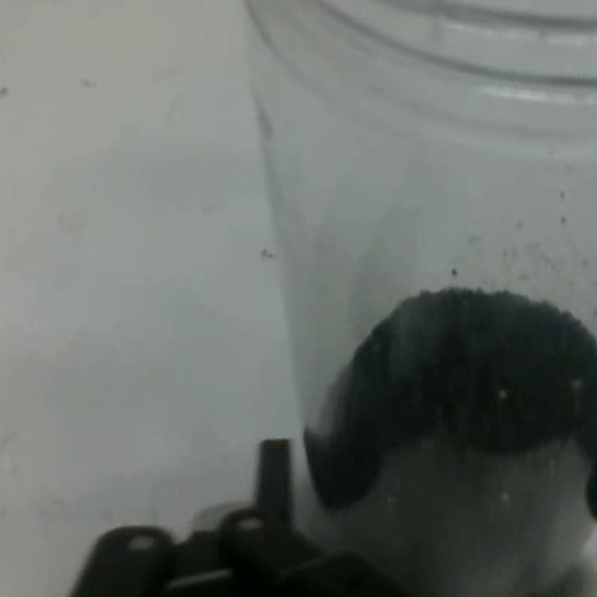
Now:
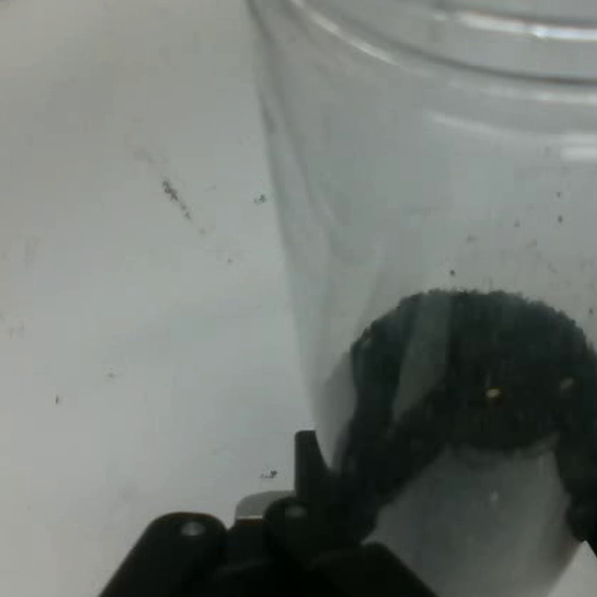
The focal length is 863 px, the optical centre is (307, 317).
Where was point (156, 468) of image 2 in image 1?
[118, 208]
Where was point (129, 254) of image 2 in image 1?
out of view
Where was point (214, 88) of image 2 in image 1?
out of view
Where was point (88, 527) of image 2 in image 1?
[1, 253]
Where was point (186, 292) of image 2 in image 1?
[214, 18]
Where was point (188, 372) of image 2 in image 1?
[192, 109]
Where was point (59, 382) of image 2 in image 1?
[12, 74]
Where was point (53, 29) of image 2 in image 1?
out of view
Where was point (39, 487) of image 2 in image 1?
out of view
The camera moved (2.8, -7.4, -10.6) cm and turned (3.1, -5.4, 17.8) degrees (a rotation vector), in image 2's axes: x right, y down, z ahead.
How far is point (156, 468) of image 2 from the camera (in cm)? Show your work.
In image 1: (118, 208)
Lens distortion: small
Without the rotation = (118, 208) rotated by (-3.1, 5.4, -17.8) degrees = (185, 305)
Disparity in y = 305 - 468 = -163 px
Pixels from centre = 305 - 317 = -12 px
Depth = (focal length * move down - pixels from centre * move ahead) / disparity = (863 * (-7.4) - (-12) * (-10.6)) / (-163) = (-6386.2 - 127.2) / (-163) = -6513.4 / (-163) = 40.0 cm
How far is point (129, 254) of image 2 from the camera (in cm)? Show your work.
In image 1: out of view, so can't triangulate
Depth by eye: about 48.4 cm
